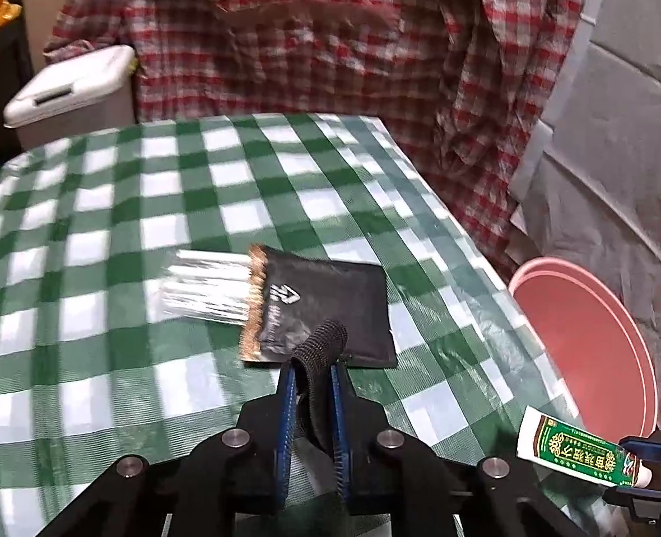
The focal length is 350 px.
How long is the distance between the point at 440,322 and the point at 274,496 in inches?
6.81

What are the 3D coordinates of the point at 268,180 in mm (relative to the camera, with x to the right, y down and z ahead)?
(-50, -73, 275)

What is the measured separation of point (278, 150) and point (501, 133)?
0.380 meters

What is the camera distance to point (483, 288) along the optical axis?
23.6 centimetres

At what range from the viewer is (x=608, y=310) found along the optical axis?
328 mm

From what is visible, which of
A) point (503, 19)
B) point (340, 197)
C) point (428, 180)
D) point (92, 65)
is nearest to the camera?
point (340, 197)

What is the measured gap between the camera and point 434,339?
203 mm

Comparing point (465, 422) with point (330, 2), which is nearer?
point (465, 422)

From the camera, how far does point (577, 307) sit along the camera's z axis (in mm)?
356

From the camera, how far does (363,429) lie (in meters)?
0.082

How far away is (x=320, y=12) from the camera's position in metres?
0.453

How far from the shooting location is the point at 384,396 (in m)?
0.175

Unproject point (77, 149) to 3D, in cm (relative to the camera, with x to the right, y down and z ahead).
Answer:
(-25.2, -12.5, 26.3)

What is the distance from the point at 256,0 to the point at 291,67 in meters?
0.146

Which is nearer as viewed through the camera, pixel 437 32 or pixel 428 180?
pixel 437 32

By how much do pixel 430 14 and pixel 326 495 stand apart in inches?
23.55

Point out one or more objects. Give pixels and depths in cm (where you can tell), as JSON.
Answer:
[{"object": "green checked tabletop", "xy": [89, 347], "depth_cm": 15.7}, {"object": "black elastic band", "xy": [322, 350]}, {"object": "black foil pouch", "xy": [322, 308], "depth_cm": 19.0}]

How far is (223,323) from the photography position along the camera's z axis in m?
0.186
